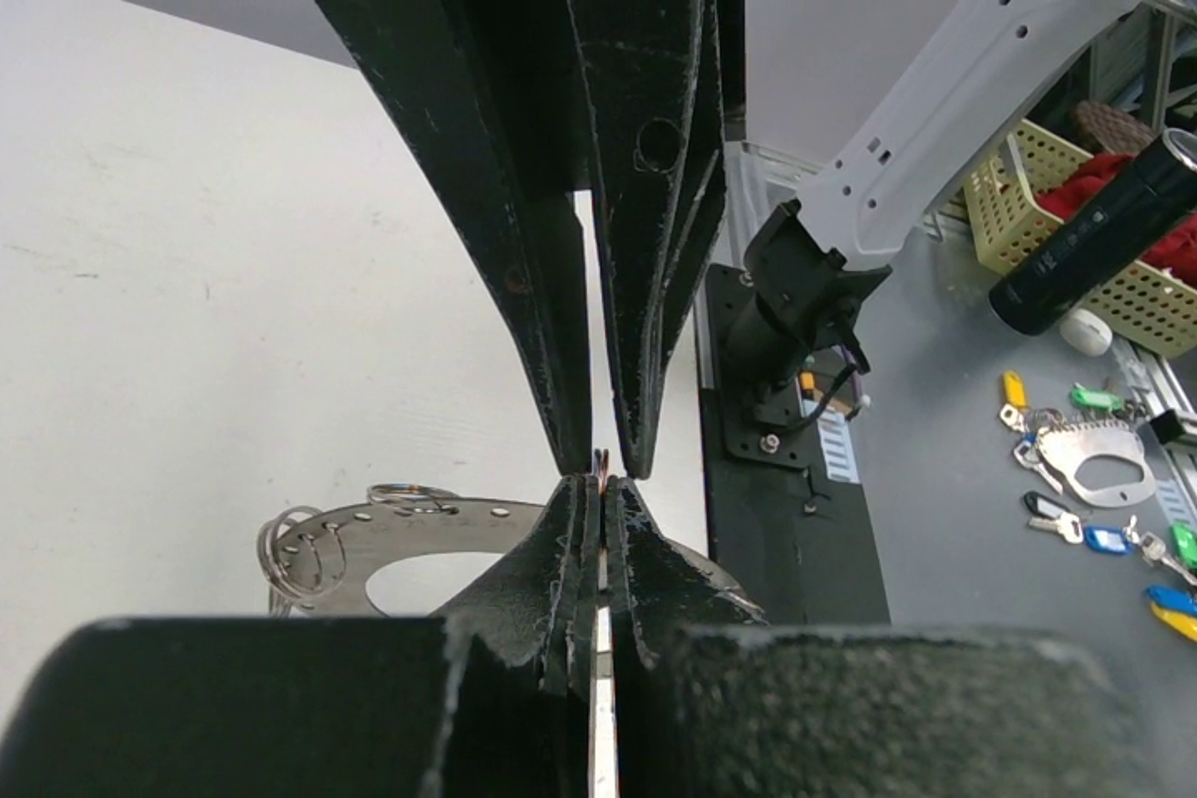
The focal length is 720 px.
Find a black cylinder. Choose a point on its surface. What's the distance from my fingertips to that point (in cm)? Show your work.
Where the fingertips would meet: at (602, 495), depth: about 14.9 cm
Black cylinder: at (1113, 233), depth: about 64.6 cm
Forward = object depth - fingertip depth = 64.6 - 14.9 = 49.7 cm
Right of the fingertips: about 45.6 cm
Down from the fingertips: about -17.4 cm
Distance = sqrt(forward^2 + right^2 + down^2) = sqrt(49.7^2 + 45.6^2 + (-17.4)^2) = 69.7 cm
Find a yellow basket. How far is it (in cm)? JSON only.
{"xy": [1056, 173], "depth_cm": 86.9}
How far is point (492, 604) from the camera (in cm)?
8.2
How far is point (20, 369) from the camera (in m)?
0.395
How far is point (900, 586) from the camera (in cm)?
50.9
